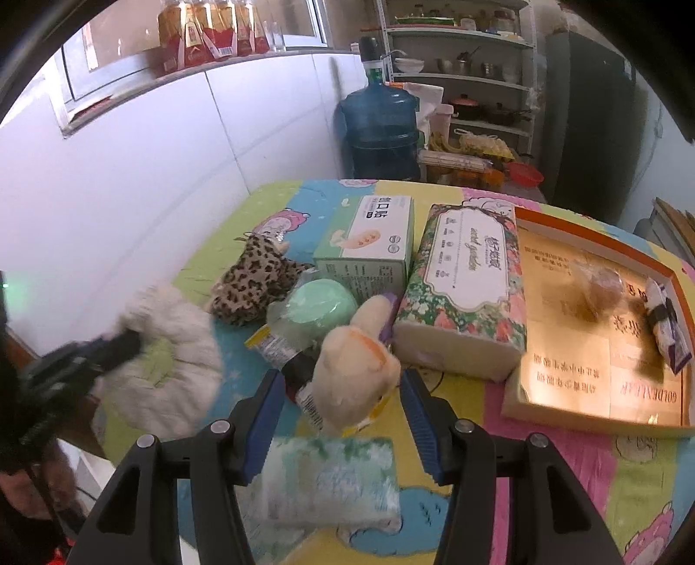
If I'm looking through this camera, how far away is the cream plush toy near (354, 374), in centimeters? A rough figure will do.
The depth is 12 centimeters.
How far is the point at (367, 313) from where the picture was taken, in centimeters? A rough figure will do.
The point at (367, 313) sits about 15 centimeters away.
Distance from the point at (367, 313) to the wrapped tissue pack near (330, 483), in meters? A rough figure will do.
Just about 0.10 meters.
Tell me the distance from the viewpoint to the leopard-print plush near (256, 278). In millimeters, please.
Depth: 207 millimeters.
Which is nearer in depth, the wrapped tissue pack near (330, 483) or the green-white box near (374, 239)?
Should be the wrapped tissue pack.
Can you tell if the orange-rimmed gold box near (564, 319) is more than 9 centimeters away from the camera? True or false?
True
